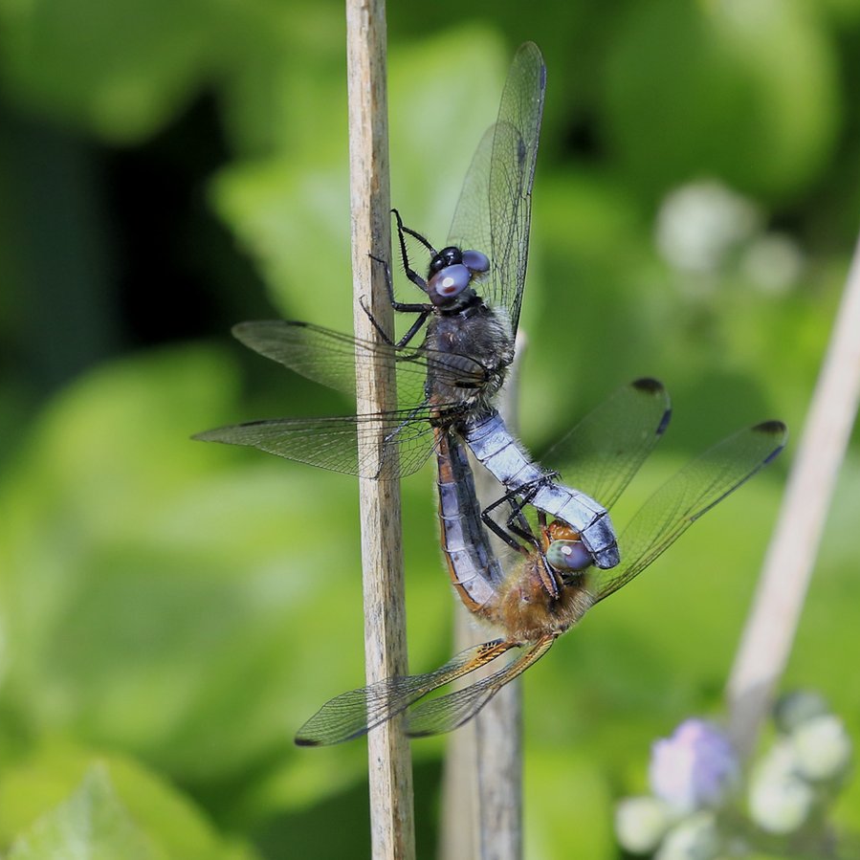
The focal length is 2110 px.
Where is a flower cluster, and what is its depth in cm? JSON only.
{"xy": [717, 785], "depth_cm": 27.7}
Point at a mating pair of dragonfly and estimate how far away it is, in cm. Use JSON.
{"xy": [467, 416], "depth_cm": 27.3}
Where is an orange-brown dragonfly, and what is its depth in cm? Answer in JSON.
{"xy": [540, 573], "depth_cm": 26.8}
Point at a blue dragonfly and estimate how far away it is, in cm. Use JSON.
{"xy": [448, 341], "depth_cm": 27.1}
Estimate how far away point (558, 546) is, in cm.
26.9
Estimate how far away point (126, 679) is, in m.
0.32
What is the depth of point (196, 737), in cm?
31.5
